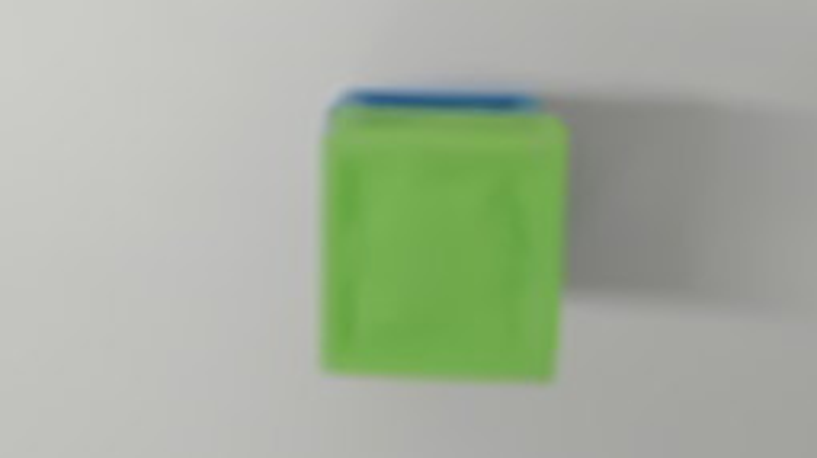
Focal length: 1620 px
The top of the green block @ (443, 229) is 4.3 inches above the work surface.
